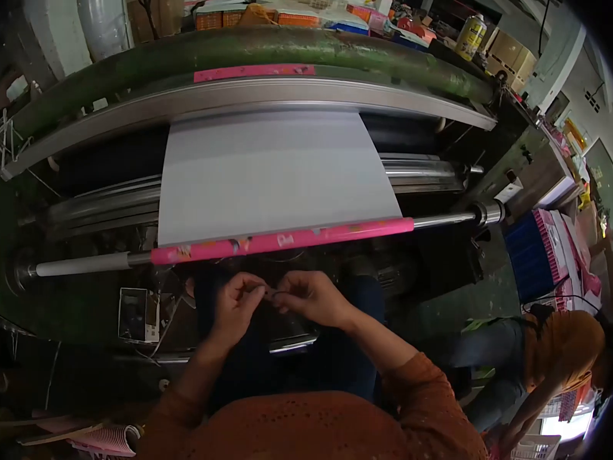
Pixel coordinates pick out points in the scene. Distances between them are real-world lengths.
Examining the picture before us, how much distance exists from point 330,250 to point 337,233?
665mm

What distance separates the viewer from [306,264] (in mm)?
1040

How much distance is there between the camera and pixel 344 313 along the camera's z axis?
0.31 metres

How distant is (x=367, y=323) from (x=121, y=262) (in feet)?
1.31

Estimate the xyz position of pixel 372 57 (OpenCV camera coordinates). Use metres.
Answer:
(0.122, -0.301, 0.318)

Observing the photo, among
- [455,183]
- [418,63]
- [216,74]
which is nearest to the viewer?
[418,63]

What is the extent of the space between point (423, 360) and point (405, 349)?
0.04 meters

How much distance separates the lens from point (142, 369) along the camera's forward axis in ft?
2.51

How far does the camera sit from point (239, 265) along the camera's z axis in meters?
0.99

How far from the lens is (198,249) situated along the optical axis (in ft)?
1.09

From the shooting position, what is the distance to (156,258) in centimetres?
31.6

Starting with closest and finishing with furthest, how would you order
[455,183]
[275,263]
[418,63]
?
[418,63] → [455,183] → [275,263]

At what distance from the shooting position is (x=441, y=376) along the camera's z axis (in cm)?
27.4

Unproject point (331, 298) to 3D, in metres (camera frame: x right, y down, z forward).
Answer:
(0.036, 0.096, 0.321)

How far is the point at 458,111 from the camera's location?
17.39 inches

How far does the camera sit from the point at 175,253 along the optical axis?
324 millimetres

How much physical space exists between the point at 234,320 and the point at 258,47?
0.41m

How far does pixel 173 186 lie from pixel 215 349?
29.5cm

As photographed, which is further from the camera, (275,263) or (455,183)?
(275,263)

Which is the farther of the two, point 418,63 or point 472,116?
point 472,116

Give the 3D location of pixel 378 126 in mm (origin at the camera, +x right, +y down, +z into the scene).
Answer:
(190, -266, 545)

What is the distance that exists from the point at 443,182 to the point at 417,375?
475 millimetres

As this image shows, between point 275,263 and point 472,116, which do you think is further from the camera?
point 275,263
